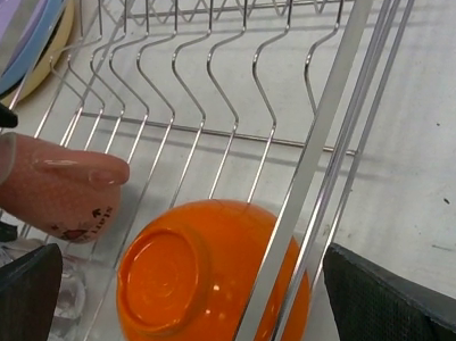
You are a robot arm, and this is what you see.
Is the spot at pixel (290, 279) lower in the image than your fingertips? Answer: Yes.
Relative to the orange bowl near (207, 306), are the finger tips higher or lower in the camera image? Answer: Higher.
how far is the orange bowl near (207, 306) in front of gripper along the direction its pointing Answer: 0.9 centimetres.
